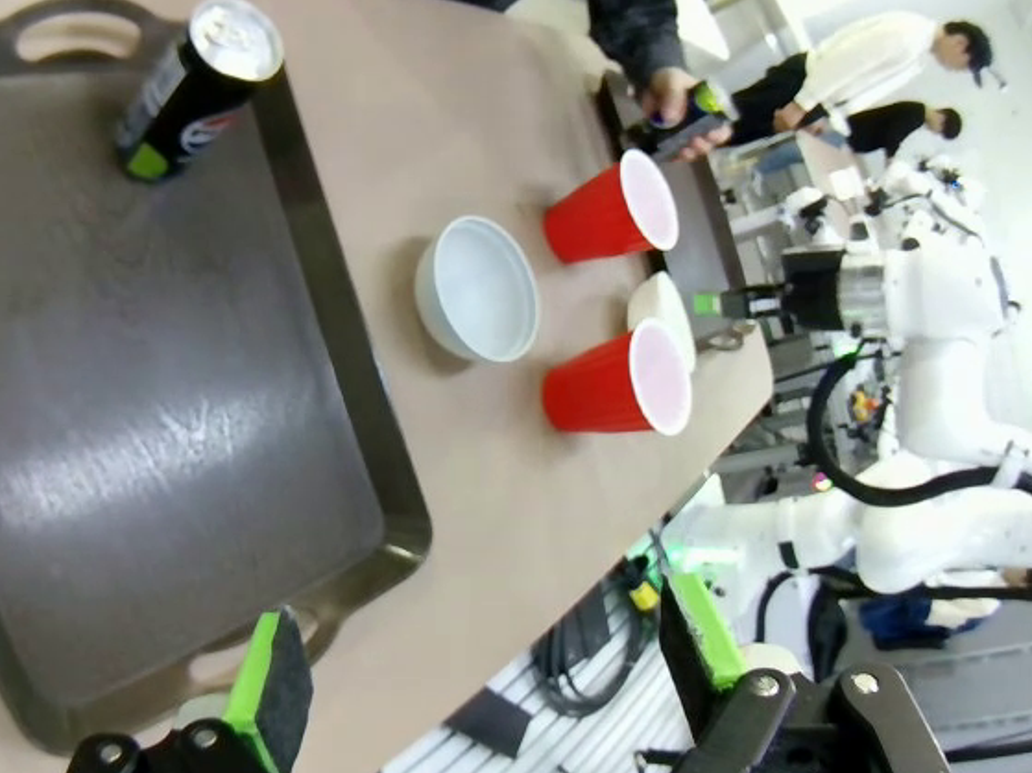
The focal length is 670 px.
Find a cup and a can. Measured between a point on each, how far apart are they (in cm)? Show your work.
Cup: at (617, 214), depth ≈ 57.1 cm
Can: at (226, 52), depth ≈ 29.8 cm
Gap in the image plane ≈ 26.6 cm
Depth gap = 57.1 − 29.8 = 27.3 cm
Straight-line distance = √(gap in the image plane² + depth gap²) = √(26.6² + 27.3²) = 38.1 cm
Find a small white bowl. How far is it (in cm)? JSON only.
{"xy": [477, 285], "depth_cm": 55.6}
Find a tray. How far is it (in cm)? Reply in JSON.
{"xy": [152, 427], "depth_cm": 36.1}
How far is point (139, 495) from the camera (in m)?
0.348
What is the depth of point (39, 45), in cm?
33.7
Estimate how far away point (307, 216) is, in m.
0.446
